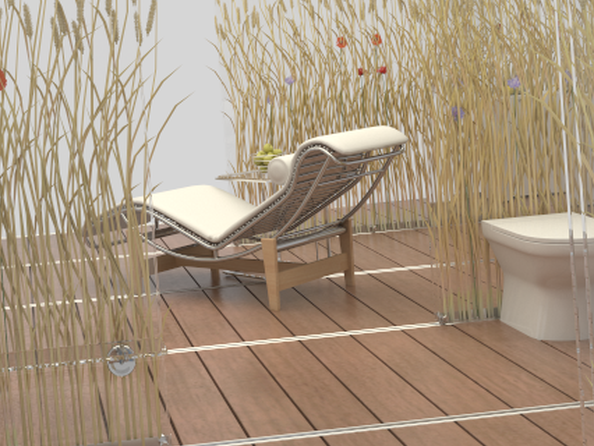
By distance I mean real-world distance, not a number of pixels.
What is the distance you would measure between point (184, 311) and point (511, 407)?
210cm

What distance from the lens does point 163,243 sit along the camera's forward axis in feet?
26.7

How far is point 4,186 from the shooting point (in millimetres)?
3710

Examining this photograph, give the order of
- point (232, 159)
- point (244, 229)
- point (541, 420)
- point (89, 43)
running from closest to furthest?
point (89, 43) < point (541, 420) < point (244, 229) < point (232, 159)

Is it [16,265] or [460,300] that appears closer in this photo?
[16,265]

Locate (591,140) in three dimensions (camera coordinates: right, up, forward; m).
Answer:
(0.63, 0.18, 2.76)

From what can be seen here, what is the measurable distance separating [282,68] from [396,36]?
0.75m

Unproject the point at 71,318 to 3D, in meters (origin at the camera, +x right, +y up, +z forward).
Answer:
(-0.69, -0.30, 3.81)

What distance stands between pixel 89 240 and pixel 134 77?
1.71 ft

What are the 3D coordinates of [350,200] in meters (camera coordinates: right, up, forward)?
(0.33, 0.15, 7.87)

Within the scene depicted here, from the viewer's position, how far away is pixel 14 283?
3756mm

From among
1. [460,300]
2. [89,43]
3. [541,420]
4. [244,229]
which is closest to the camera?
[89,43]

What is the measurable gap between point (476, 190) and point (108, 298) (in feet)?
6.83

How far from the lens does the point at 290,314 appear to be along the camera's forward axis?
5794 mm

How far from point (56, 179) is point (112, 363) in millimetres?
596

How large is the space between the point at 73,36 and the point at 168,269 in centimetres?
301

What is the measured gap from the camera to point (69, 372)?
3.83m

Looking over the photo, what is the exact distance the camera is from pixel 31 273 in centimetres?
376

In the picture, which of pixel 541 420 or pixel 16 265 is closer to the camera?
pixel 16 265

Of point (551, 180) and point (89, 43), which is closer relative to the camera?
point (89, 43)

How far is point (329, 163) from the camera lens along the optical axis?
5.93 meters

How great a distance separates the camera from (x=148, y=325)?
3867 mm

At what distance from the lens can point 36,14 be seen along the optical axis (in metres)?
3.66
